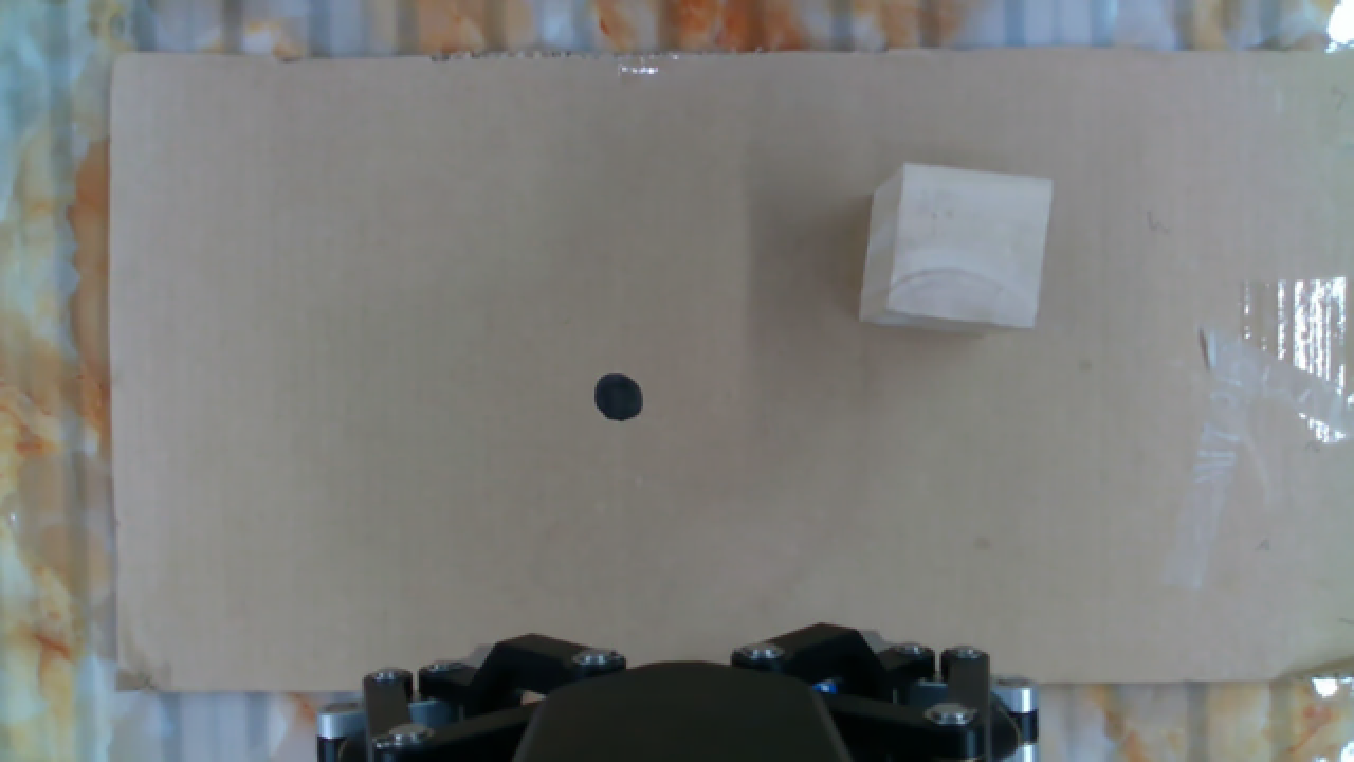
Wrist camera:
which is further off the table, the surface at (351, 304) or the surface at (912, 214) The surface at (912, 214)
